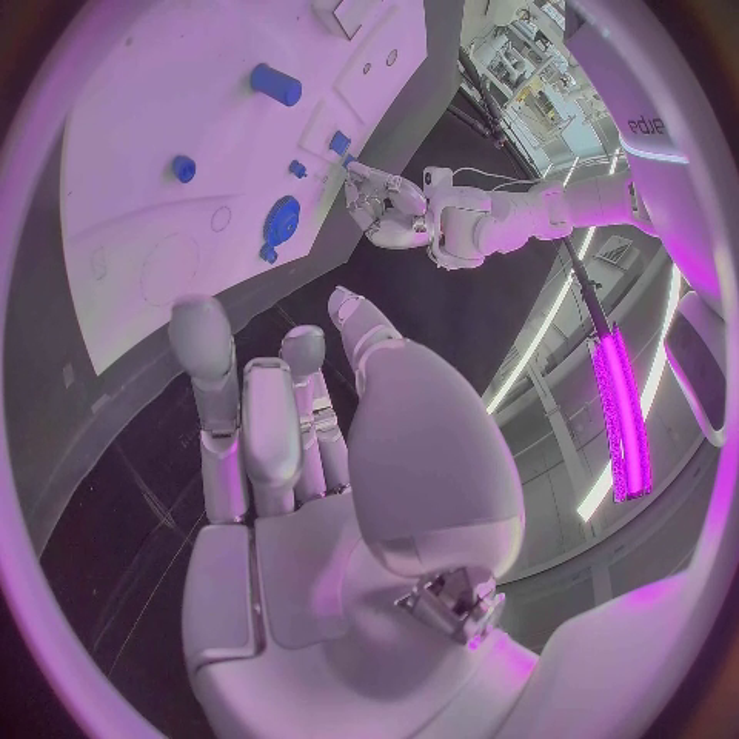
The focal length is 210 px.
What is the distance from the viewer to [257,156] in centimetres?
14.0

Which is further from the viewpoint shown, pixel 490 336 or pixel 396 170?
pixel 490 336

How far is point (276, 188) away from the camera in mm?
198

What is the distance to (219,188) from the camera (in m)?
0.122

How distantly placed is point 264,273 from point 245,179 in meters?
0.173

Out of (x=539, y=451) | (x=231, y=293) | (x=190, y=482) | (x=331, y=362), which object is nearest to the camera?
(x=231, y=293)

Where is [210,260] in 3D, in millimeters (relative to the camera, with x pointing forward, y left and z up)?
(175, 163, 92)

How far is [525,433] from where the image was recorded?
2.110m

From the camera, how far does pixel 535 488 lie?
180.5cm

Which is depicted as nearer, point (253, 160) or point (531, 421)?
point (253, 160)

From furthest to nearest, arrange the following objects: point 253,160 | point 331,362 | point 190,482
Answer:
point 331,362
point 190,482
point 253,160

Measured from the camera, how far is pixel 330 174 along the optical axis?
0.273 metres

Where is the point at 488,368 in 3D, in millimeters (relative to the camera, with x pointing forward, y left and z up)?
(1163, -795, -1)

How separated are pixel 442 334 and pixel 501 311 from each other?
1.386 ft

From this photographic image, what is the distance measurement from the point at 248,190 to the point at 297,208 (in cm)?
9.4

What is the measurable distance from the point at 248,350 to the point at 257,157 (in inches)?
25.70

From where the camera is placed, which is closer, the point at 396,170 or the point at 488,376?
the point at 396,170

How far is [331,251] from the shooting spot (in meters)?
0.549

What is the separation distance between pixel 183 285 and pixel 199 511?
633 mm

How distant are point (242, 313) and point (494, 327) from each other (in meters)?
1.271

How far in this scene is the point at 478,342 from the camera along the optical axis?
110.1cm

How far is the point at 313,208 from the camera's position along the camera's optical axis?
0.306 meters

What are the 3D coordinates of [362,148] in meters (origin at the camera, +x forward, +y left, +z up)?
(0.286, 0.000, 0.309)
